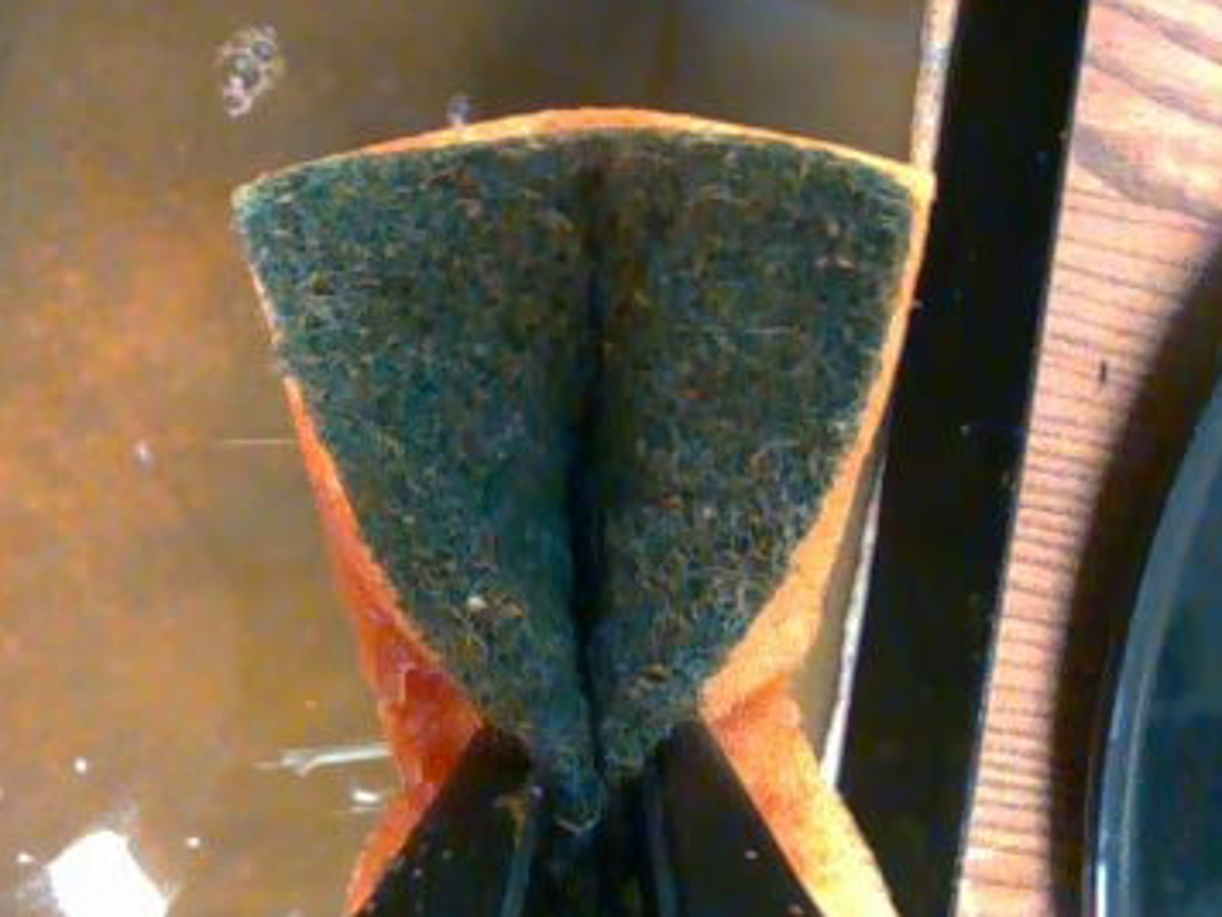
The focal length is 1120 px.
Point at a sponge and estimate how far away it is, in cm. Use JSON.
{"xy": [585, 293], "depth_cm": 9.1}
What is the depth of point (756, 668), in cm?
8.7
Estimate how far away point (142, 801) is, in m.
0.184
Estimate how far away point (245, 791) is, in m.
0.187
